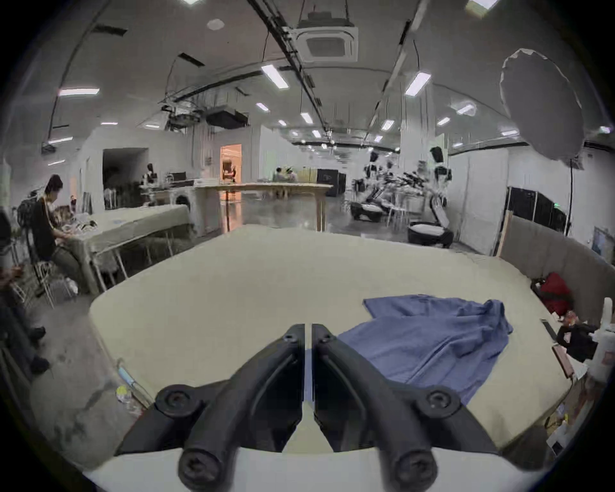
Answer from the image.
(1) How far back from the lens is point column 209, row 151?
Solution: 6283 millimetres
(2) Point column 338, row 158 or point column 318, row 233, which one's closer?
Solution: Point column 318, row 233
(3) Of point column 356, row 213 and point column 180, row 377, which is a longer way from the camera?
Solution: Point column 356, row 213
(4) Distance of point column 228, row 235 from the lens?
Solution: 1041 millimetres
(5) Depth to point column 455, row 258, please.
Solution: 840 millimetres
